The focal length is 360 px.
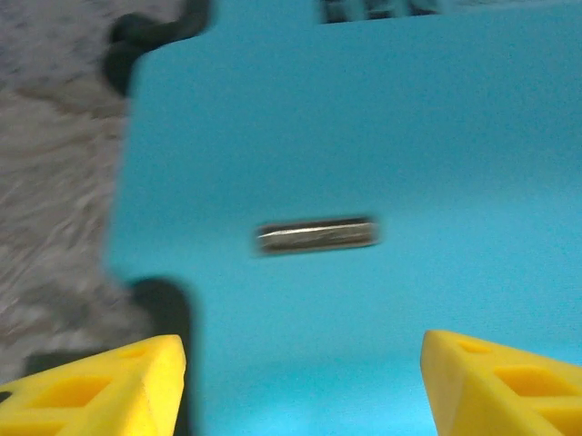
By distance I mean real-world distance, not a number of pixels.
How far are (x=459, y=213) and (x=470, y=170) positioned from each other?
0.026 meters

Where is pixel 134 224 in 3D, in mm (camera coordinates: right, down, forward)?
(-79, 3, 174)

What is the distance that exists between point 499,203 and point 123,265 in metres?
0.179

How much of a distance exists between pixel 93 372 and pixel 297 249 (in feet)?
0.334

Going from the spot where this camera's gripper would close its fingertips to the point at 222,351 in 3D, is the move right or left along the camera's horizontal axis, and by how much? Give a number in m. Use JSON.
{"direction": "left", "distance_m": 0.032}

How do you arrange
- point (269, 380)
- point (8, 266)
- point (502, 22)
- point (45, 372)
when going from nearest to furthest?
point (45, 372)
point (269, 380)
point (502, 22)
point (8, 266)

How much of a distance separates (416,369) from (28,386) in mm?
130

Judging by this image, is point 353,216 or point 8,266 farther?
point 8,266

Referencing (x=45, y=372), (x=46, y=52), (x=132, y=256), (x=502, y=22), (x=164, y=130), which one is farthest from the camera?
(x=46, y=52)

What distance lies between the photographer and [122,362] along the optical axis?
0.074 meters

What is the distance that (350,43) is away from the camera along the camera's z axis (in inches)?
8.59

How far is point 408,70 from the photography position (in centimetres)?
20.5

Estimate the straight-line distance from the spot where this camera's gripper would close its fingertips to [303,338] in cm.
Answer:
5.7

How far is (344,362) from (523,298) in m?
0.081

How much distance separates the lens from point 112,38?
0.278 m

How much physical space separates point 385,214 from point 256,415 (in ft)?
0.334

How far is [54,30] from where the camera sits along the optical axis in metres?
0.473

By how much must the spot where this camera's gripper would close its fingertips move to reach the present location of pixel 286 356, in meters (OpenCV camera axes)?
(-0.005, 0.022, 0.053)

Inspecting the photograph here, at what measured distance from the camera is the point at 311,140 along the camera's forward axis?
7.37 inches

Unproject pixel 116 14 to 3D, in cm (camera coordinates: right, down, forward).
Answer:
(-23.4, -26.9, 46.3)

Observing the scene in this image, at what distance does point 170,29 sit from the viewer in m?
0.249

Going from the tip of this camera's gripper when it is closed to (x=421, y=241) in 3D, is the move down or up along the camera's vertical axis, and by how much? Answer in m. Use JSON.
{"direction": "up", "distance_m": 0.025}

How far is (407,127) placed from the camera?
0.615 feet

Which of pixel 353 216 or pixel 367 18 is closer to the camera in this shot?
pixel 353 216

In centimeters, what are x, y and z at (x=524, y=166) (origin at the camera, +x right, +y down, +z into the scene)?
(11.3, -2.6, 17.4)

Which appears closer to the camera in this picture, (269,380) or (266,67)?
(269,380)

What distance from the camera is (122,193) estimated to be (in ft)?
0.603
